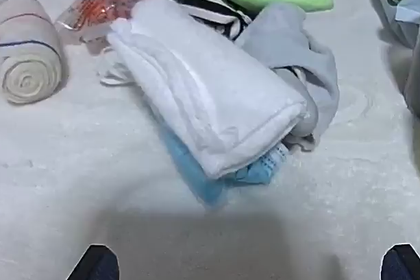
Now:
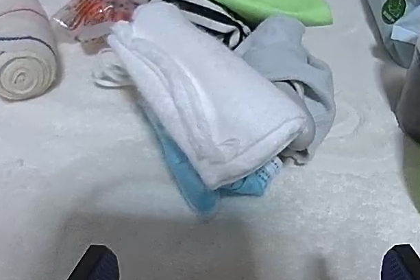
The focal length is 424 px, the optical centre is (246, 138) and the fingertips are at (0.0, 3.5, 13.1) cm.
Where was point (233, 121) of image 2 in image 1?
[233, 109]
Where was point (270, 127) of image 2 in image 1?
[269, 114]
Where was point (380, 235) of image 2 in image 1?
[391, 219]
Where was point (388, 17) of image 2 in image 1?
out of view
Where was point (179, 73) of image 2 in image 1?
[177, 66]
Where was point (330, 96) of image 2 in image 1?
[333, 80]
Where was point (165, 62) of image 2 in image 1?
[163, 56]
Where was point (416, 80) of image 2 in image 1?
out of view
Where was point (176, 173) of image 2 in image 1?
[180, 166]
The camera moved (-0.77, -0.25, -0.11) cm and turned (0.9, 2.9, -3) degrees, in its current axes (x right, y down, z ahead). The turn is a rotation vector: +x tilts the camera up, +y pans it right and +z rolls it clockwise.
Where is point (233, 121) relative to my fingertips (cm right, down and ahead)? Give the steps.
In image 1: (233, 109)
Lens distortion: small
With the camera's turn undone = (233, 109) rotated by (-0.9, -2.9, 3) degrees = (213, 114)
Shift in x = 213 − 233 = -20 px
Pixels from centre = 213 − 246 = -33 px
Depth = (focal length × move right − pixels from centre × move ahead) / shift = (424 × (-0.77) − (-33) × (-0.11)) / (-20) = (-326.48 − 3.63) / (-20) = -330.11 / (-20) = 16.5 cm
Right of the camera = (x − centre x) × depth / focal length = (233 − 246) × 16.5 / 424 = -0.5 cm
Down from the camera = (y − centre y) × depth / focal length = (121 − 138) × 16.5 / 424 = -0.7 cm
From the fingertips = (right, down, depth) − fingertips = (-0.5, -0.7, 16.5) − (0.0, 3.5, 13.1) = (-0.5, -4.2, 3.4) cm
Is that point where the fingertips would close? no
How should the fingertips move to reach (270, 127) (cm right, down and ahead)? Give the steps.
In image 1: (269, 114)
Lens distortion: small
With the camera's turn undone = (269, 114) rotated by (-0.9, -2.9, 3) degrees = (249, 121)
Shift in x = 249 − 270 = -21 px
Pixels from centre = 249 − 246 = 3 px
Depth = (focal length × move right − pixels from centre × move ahead) / shift = (424 × (-0.77) − 3 × (-0.11)) / (-21) = (-326.48 − (-0.33)) / (-21) = -326.15 / (-21) = 15.5 cm
Right of the camera = (x − centre x) × depth / focal length = (270 − 246) × 15.5 / 424 = 0.9 cm
Down from the camera = (y − centre y) × depth / focal length = (127 − 138) × 15.5 / 424 = -0.4 cm
From the fingertips = (right, down, depth) − fingertips = (0.9, -0.4, 15.5) − (0.0, 3.5, 13.1) = (0.9, -3.9, 2.4) cm
Is that point where the fingertips would close? no
